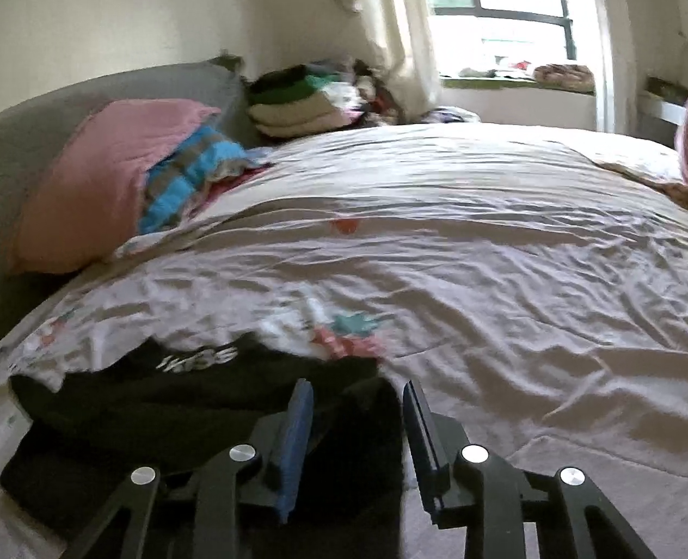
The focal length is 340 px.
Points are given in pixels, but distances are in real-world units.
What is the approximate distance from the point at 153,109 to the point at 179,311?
73.9cm

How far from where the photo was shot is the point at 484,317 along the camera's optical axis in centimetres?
29.3

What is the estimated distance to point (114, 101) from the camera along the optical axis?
806mm

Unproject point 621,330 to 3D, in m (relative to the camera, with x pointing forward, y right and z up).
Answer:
(0.233, 0.263, -0.042)

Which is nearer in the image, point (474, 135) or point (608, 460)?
point (608, 460)

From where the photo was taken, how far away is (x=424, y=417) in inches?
3.58

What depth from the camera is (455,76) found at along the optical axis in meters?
2.176

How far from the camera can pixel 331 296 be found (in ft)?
1.244

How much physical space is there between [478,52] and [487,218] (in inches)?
118.07

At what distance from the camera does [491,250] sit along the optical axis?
383 millimetres

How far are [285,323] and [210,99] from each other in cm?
144.3

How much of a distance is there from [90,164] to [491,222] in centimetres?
85.5

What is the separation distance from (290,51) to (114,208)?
231.7cm

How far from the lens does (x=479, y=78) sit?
2075 mm

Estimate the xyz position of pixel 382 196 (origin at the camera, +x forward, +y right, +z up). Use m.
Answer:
(0.621, 0.072, 0.159)

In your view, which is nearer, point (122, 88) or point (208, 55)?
point (122, 88)

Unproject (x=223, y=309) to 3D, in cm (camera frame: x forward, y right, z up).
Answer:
(39.9, -15.2, -3.6)

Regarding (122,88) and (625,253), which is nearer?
(625,253)

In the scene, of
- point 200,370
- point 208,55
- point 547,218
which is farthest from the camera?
point 208,55

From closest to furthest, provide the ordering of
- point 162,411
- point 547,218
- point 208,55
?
point 162,411, point 547,218, point 208,55

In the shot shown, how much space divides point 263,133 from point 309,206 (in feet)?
4.300

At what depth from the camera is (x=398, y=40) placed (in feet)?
6.339

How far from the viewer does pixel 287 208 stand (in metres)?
0.595
